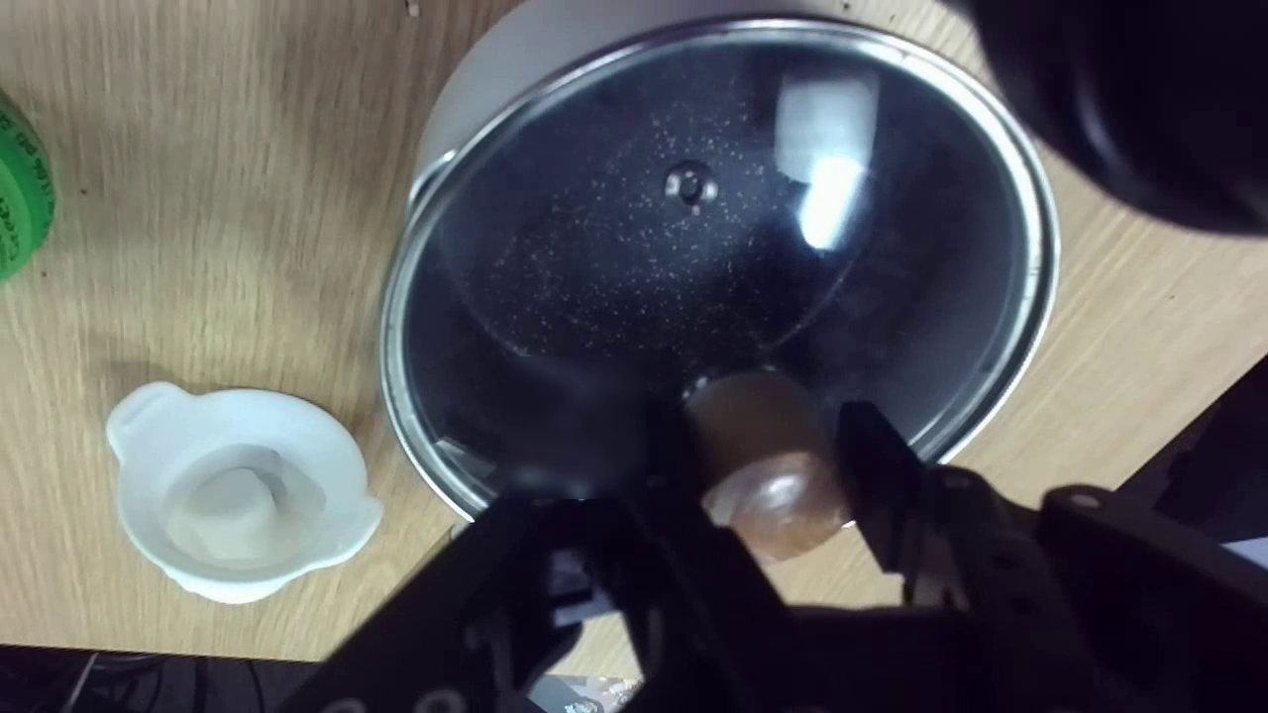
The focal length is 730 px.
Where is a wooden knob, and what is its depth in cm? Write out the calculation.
Location: (773, 496)
Endpoints: (741, 374), (789, 557)
Apparent size = sqrt((789 - 741)^2 + (557 - 374)^2) = 189 px
Real size: about 4.2 cm
Distance = focal length * real size / apparent size = 730 * 4.2 / 189 = 16.2 cm
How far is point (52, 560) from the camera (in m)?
0.31
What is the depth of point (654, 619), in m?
0.11
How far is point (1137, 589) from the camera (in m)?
0.11
